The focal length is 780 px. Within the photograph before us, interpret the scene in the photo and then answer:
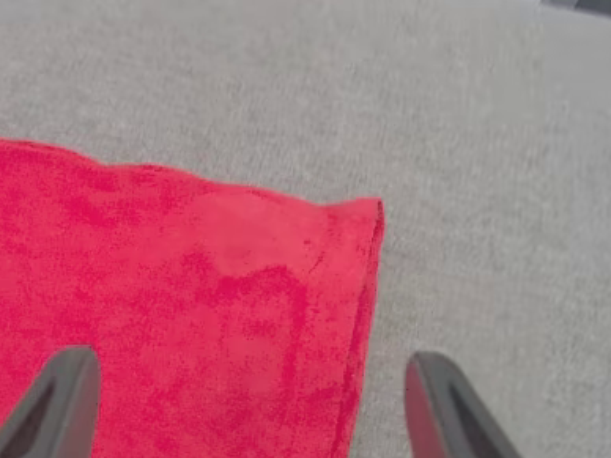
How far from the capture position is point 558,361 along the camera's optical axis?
262 millimetres

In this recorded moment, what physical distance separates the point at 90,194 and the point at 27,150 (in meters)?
0.03

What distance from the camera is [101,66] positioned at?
31.3 centimetres

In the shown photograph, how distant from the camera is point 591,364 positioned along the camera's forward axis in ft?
0.86

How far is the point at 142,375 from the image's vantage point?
232 millimetres

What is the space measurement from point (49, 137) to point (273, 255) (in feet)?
0.32

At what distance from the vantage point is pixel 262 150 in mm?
296

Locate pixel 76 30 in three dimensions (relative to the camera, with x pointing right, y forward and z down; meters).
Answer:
(-0.098, 0.325, -0.085)

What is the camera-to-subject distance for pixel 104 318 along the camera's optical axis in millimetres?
239

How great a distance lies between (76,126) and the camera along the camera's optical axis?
290mm

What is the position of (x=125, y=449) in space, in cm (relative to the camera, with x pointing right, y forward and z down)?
(-5.2, 21.9, 6.4)

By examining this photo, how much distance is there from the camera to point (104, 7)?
339 mm

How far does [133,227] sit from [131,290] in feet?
0.08

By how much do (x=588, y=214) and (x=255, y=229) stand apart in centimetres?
13.0

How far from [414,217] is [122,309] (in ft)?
0.37

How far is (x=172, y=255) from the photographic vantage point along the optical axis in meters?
0.25

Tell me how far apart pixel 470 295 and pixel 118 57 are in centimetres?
17.0

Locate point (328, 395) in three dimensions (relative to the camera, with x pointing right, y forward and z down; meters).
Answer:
(0.007, 0.233, 0.051)
